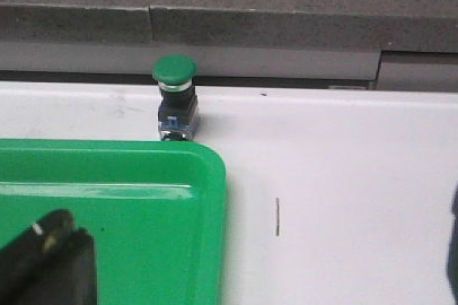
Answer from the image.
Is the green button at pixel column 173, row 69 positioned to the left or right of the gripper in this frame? left
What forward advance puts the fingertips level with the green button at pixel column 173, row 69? 0.357 m
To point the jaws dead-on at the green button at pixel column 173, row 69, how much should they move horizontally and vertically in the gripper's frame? 0.077 m left and 0.078 m down
